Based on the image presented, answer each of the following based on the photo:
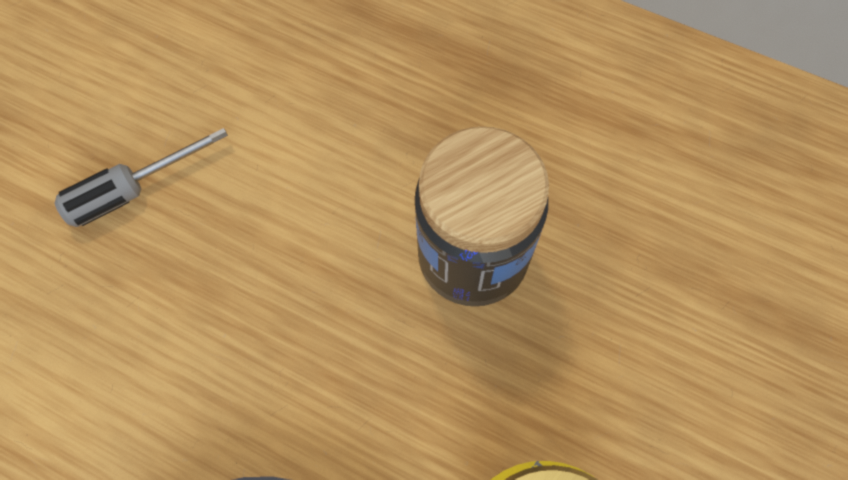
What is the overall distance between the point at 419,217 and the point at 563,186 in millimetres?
130

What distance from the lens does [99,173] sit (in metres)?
0.42

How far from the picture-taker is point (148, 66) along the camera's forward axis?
1.540 feet

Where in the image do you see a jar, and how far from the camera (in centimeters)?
(479,214), 31.9 centimeters

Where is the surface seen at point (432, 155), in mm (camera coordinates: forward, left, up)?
(330, -4, 39)

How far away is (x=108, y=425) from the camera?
1.269 ft

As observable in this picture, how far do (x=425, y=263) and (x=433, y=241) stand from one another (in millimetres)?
46

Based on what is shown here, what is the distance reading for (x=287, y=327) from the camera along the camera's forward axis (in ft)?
1.33

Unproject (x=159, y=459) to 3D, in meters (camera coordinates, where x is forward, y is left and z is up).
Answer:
(0.380, 0.140, -0.117)

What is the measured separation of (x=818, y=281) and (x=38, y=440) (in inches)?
17.40

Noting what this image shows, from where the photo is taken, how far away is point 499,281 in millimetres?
364

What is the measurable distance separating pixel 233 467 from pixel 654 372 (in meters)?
0.23

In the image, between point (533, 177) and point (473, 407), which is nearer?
point (533, 177)

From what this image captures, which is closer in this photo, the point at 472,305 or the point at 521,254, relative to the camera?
the point at 521,254

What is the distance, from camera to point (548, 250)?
1.375 ft

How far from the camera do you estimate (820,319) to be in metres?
0.40

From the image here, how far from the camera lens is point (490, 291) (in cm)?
37.7

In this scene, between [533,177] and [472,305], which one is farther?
[472,305]
